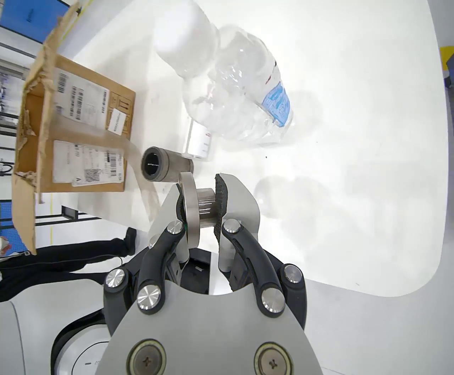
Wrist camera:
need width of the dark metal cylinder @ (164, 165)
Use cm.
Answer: Close to 4.7 centimetres.
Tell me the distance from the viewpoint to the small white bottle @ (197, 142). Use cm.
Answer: 25.3 centimetres or so.
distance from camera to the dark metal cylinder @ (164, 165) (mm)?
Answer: Approximately 241 millimetres.
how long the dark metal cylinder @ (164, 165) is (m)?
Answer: Looks like 0.080 metres.
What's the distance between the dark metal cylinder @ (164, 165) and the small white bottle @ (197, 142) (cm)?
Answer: Around 5.9 centimetres, point to point.
